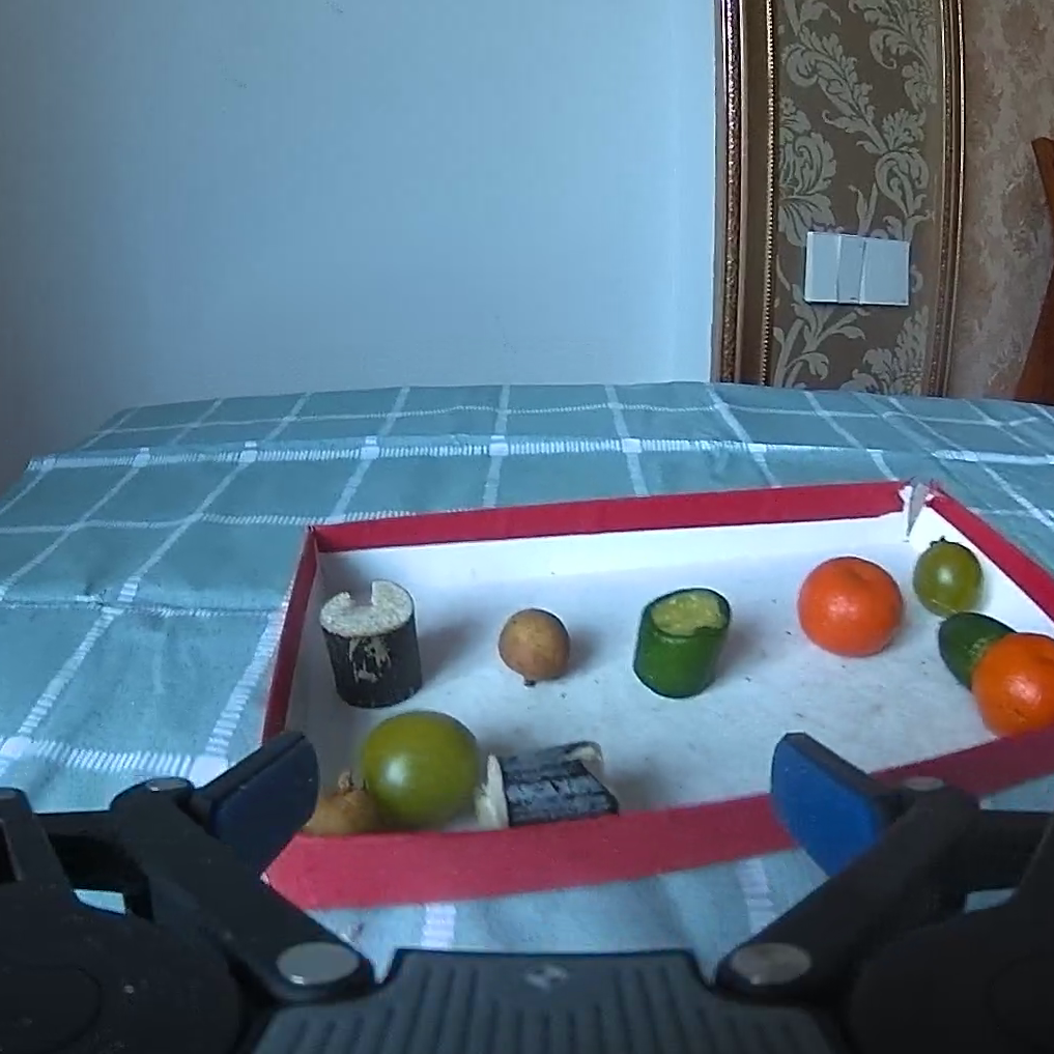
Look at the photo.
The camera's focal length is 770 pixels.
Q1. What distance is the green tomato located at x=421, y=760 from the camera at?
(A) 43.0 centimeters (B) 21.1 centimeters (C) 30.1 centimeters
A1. (B) 21.1 centimeters

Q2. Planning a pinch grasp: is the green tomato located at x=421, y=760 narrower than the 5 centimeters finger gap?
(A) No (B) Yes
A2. (B) Yes

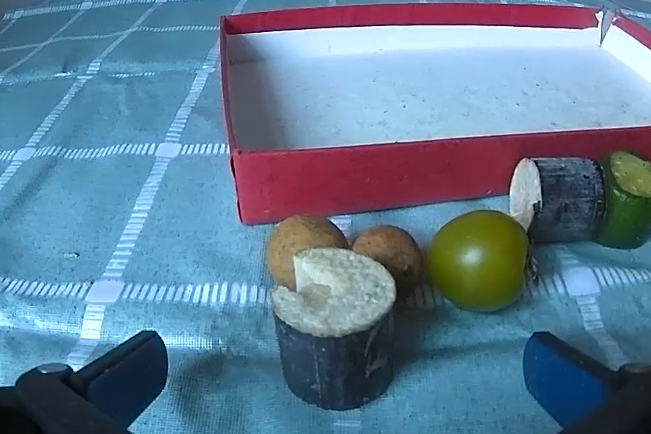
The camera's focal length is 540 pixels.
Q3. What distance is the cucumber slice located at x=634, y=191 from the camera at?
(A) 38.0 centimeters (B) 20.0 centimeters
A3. (B) 20.0 centimeters

